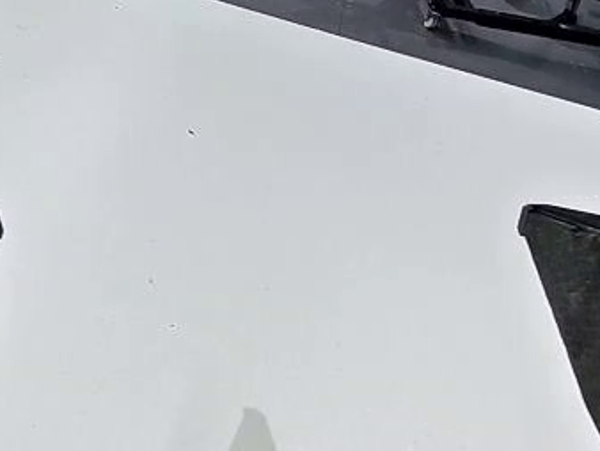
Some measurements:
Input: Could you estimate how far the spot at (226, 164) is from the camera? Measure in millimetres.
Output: Somewhere near 223 mm.
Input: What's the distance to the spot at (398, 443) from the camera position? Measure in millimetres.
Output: It's roughly 165 mm from the lens.
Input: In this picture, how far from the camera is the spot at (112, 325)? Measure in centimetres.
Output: About 16.3 cm from the camera.
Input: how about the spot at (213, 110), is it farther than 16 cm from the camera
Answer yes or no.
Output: yes
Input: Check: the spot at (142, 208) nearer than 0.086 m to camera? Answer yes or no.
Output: no
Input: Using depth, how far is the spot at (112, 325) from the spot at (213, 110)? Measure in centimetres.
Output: About 11.8 cm.
